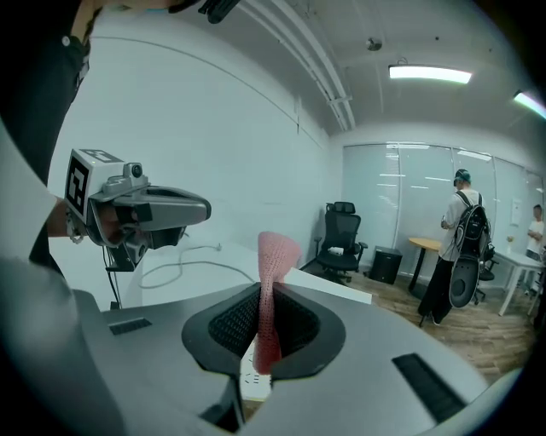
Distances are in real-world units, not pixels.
Length of the straight line joining the point at (205, 251) and the point at (237, 191)? Roughly is fine. Best guess: 51 centimeters.
camera to the point at (312, 226) distance pls
Roughly is fine. Roughly 211 centimeters from the viewpoint.
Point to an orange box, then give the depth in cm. There isn't an orange box in this view.
